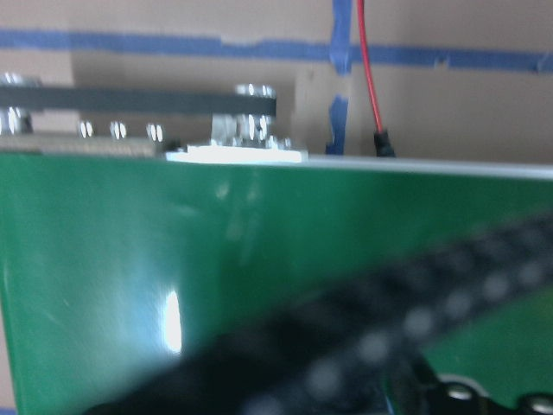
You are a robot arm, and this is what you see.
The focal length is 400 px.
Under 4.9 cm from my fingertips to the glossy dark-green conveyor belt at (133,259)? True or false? false
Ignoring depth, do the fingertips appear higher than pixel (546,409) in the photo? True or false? true
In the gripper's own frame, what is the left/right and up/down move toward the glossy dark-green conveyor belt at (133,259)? left by 7.2 cm, up by 3.6 cm
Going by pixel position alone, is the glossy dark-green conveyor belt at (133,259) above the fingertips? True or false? true
